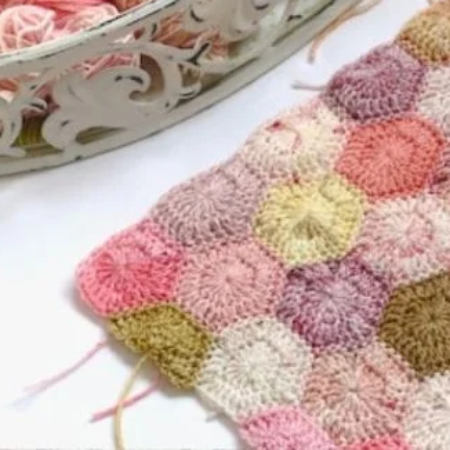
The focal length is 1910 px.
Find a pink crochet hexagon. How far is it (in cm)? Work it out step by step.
Location: (211, 206)
Opposite edges: (159, 225), (265, 185)
Span in the image = sqrt((265 - 159)**2 + (225 - 185)**2) = 113 px
Real span ~ 4.2 cm
Depth = focal length * real span / span in the image = 1910 * 4.2 / 113 = 71.0 cm
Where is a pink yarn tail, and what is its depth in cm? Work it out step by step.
Location: (61, 374)
Opposite edges: (21, 400), (106, 344)
Span in the image = sqrt((106 - 21)**2 + (400 - 344)**2) = 102 px
Real span ~ 3.7 cm
Depth = focal length * real span / span in the image = 1910 * 3.7 / 102 = 69.3 cm
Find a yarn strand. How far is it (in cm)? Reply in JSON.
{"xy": [365, 10], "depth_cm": 77.7}
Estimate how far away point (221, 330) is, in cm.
68.8
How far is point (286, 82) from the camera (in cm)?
76.0
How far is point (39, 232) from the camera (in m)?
0.723
